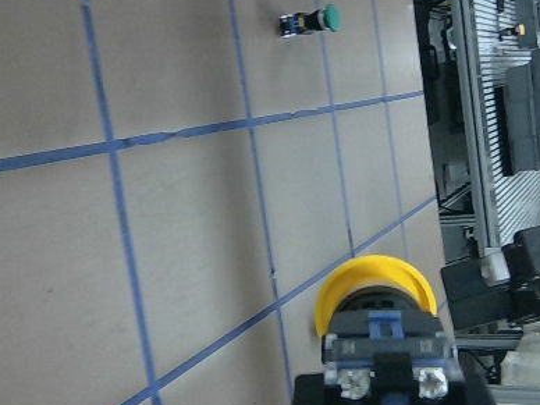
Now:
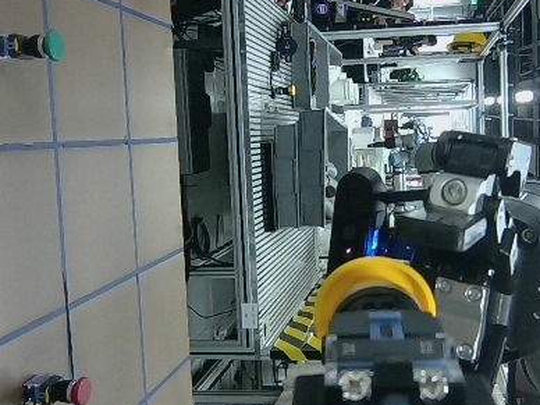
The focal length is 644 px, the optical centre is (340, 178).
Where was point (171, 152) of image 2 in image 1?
[419, 105]
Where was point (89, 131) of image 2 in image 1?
[355, 93]
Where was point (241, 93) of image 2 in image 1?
[471, 40]
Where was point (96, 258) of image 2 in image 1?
[369, 208]
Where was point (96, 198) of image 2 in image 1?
[365, 154]
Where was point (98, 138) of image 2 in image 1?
[361, 99]
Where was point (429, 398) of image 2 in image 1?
moved
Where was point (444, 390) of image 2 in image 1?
moved
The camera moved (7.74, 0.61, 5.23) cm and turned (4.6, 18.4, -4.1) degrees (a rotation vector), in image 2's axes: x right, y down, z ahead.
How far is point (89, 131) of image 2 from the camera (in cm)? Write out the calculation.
In image 1: (355, 93)
Lens distortion: small
Corrected for the turn = (355, 93) rotated by (-4.6, -18.4, 4.1) degrees = (148, 137)
Disparity in x = 148 - 89 = 59 px
Pixels from centre = 148 - 340 = -192 px
Depth = (focal length · move right - pixels from centre · move ahead) / disparity = (644 · 7.74 - (-192) · 5.23) / 59 = (4984.56 - (-1004.16)) / 59 = 5988.72 / 59 = 101.5 cm
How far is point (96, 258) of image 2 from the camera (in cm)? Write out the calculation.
In image 1: (369, 208)
Lens distortion: small
Corrected for the turn = (369, 208) rotated by (-4.6, -18.4, 4.1) degrees = (153, 257)
Disparity in x = 153 - 96 = 57 px
Pixels from centre = 153 - 340 = -187 px
Depth = (focal length · move right - pixels from centre · move ahead) / disparity = (644 · 7.74 - (-187) · 5.23) / 57 = (4984.56 - (-978.01)) / 57 = 5962.57 / 57 = 104.6 cm
